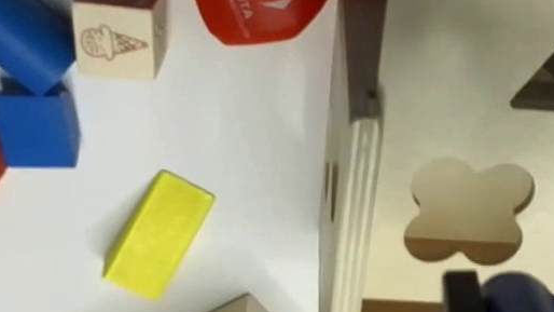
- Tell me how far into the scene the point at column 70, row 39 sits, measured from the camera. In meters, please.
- around 0.344m
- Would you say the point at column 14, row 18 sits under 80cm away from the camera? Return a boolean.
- true
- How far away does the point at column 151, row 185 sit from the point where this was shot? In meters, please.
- around 0.390m
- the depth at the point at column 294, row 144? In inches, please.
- around 14.8in
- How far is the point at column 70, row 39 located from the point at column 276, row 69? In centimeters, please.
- around 8.3cm
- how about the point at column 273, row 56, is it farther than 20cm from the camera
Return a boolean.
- true
